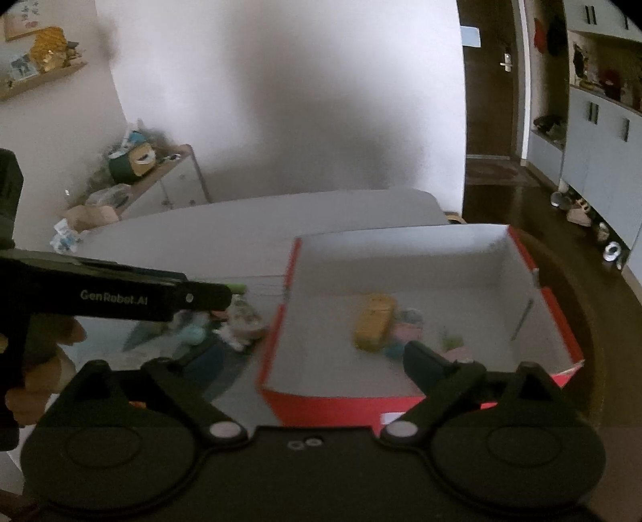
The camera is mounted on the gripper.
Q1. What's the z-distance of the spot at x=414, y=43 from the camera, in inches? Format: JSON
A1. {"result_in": 31.7}

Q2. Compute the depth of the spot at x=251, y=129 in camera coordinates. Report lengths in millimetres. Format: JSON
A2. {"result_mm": 1125}

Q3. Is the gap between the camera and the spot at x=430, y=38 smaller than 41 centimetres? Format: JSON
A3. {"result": false}

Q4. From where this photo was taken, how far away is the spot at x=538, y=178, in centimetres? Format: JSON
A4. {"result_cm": 179.8}

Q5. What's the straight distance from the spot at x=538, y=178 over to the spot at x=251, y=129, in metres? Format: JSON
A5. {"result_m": 2.155}

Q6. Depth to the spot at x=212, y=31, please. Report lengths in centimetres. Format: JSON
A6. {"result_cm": 82.8}

